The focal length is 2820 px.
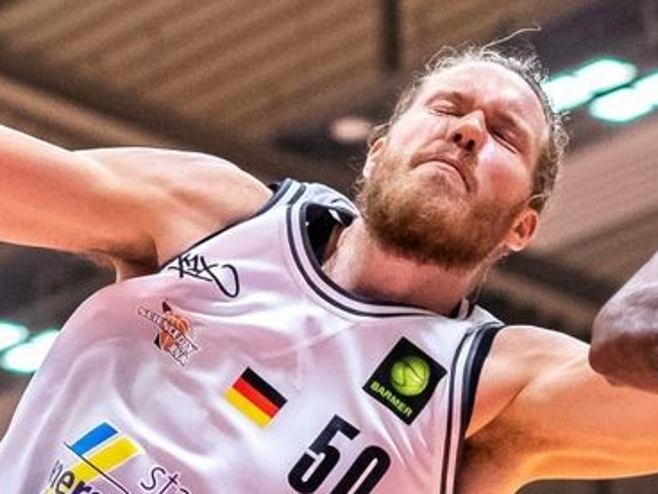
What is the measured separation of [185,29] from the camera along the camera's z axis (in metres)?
16.1

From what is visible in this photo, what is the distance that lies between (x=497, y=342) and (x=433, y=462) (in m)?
0.26

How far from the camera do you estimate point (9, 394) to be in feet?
57.5

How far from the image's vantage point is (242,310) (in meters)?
4.96

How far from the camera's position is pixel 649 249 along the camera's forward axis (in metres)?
17.8

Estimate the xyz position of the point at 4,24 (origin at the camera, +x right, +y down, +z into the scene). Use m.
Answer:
(-1.85, -1.27, 16.07)

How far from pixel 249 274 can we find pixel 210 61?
11435 millimetres

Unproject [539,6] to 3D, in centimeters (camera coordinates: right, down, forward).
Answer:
(100, -115, 1343)

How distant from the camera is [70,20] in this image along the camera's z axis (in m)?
16.1

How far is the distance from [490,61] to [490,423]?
79 cm

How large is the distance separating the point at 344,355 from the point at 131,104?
30.2 feet

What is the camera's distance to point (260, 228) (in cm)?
508

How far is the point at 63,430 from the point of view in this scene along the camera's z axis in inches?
194

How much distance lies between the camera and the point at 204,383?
4.90m

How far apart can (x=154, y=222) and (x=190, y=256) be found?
114 mm

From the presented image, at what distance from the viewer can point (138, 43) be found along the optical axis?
16.2m

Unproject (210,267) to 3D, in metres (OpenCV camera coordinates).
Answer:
(-0.21, 0.04, 5.00)

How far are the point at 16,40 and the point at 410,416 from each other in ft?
38.0
